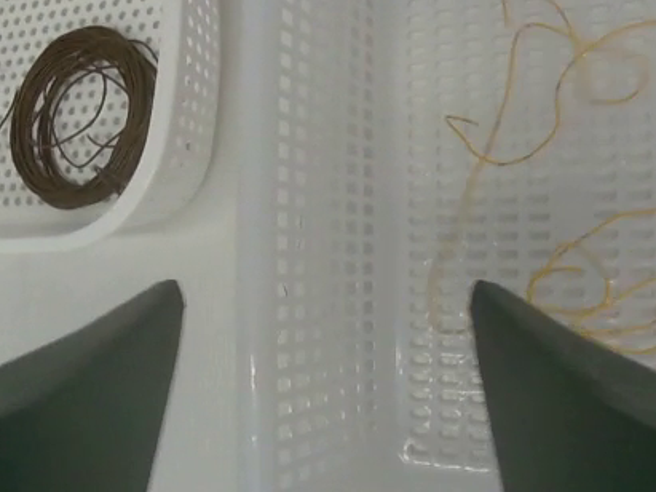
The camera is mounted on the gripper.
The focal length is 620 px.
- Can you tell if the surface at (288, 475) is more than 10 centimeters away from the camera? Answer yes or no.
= yes
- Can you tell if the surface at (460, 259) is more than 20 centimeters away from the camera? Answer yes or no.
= yes
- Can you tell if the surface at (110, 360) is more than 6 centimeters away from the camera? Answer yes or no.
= yes
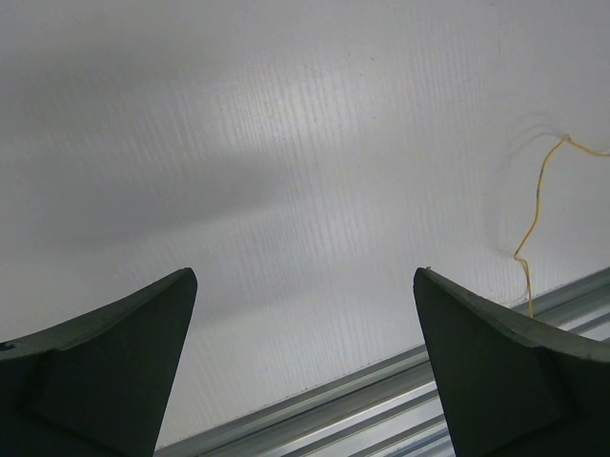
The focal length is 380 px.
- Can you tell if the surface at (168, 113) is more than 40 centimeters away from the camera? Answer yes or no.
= no
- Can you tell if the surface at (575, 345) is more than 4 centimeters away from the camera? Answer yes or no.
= yes
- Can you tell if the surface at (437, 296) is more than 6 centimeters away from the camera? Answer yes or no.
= yes
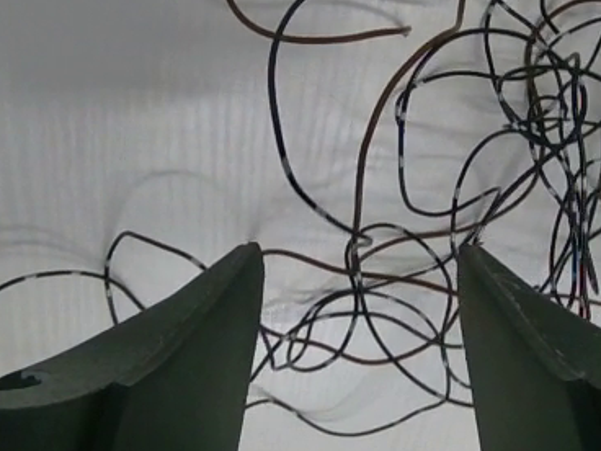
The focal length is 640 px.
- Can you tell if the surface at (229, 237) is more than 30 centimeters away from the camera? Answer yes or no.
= no
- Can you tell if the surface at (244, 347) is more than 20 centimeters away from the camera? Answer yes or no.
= no
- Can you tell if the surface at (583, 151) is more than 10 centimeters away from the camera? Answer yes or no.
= yes
